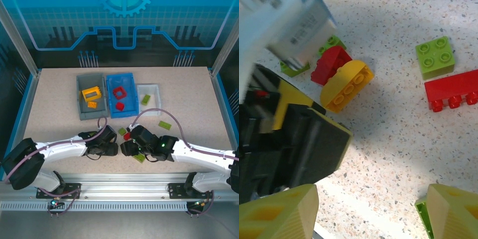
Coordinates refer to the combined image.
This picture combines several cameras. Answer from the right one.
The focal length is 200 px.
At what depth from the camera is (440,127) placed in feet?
0.63

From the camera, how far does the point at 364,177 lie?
0.689ft

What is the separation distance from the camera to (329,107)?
0.22m

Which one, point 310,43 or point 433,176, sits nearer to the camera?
point 310,43

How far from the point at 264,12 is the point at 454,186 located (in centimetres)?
19.8

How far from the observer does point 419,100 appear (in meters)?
0.20

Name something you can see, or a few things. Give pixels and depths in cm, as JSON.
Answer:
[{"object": "green square brick", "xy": [436, 55], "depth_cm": 18.7}, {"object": "long red brick", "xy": [465, 87], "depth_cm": 16.1}]

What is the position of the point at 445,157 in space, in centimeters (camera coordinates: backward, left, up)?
(-18.4, -8.5, -3.7)

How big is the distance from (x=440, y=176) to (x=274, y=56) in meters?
0.27

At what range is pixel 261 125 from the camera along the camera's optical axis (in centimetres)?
10.8

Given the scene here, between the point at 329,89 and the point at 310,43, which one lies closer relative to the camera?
the point at 310,43

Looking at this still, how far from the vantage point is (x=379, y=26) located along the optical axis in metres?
0.24

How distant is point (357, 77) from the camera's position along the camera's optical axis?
213 millimetres

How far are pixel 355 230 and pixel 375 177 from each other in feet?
0.20

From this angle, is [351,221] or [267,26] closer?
[267,26]

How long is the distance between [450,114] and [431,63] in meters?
0.05

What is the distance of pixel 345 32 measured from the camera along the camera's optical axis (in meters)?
0.25

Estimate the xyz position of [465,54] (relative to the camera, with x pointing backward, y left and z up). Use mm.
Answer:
(-195, -111, 67)
